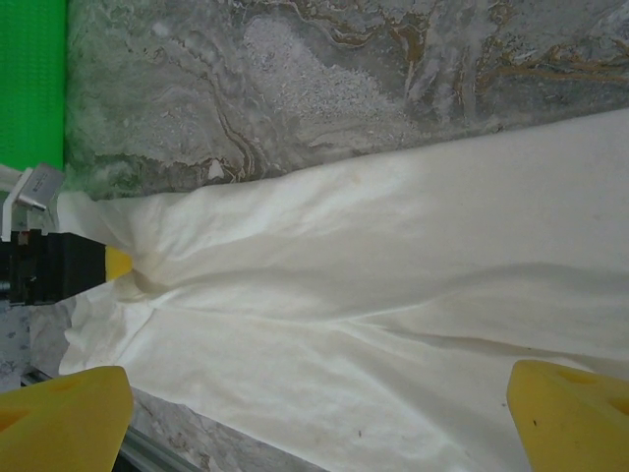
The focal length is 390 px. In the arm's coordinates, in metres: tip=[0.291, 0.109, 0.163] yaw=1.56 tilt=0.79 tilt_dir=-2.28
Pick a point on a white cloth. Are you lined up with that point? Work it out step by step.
White cloth: pixel (344, 310)
Going straight down, the gripper lands at: (484, 304)
Offset right in the picture ≈ -0.092 m
Offset up in the picture ≈ -0.011 m
Picture right, in the arm's axes = (cos(yaw), sin(yaw)) = (cos(1.56), sin(1.56)) = (0.011, 1.000)
Picture up, in the arm's axes = (-sin(yaw), cos(yaw)) = (-1.000, 0.011)
Move = offset right × picture right + offset up × picture up = -0.092 × (0.011, 1.000) + (-0.011) × (-1.000, 0.011) = (0.010, -0.092) m
New position = tip + move = (0.291, 0.109) + (0.010, -0.092) = (0.301, 0.017) m
Length of the move = √(0.010² + (-0.092)²) = 0.093 m
Lined up (within 0.02 m)? 0.093 ≥ 0.02, so no
